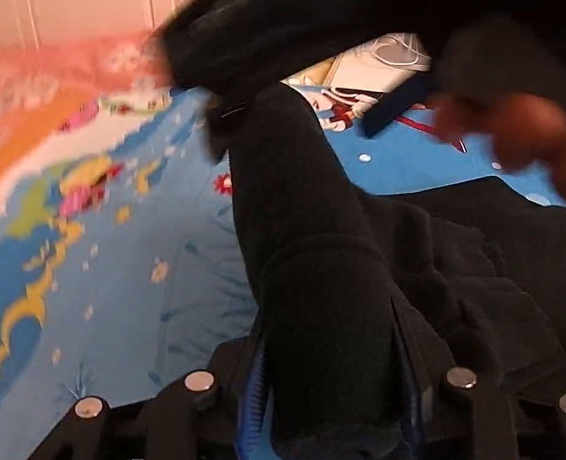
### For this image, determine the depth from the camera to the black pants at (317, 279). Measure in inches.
4.3

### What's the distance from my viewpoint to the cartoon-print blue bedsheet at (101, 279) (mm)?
317

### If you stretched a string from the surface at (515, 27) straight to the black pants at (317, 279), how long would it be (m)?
0.085

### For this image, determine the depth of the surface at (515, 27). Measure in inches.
2.3

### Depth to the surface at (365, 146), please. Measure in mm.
437

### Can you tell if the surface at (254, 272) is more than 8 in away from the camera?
No

